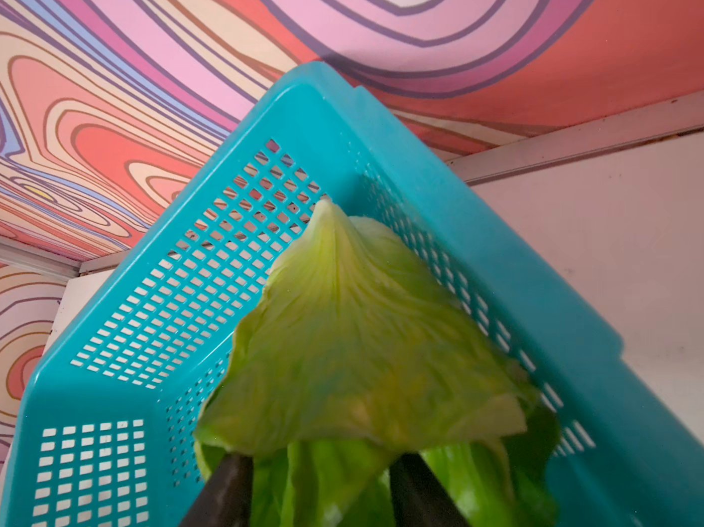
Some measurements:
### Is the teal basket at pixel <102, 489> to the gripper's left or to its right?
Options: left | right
left

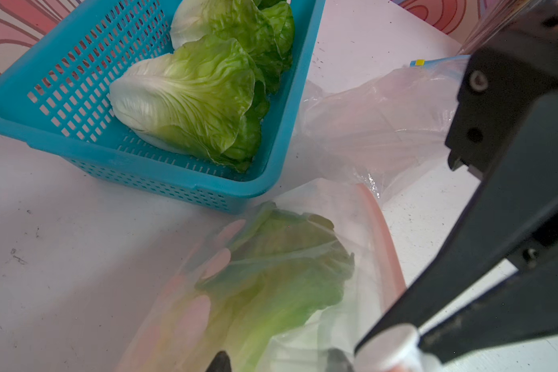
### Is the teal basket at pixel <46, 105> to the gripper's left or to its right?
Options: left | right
left

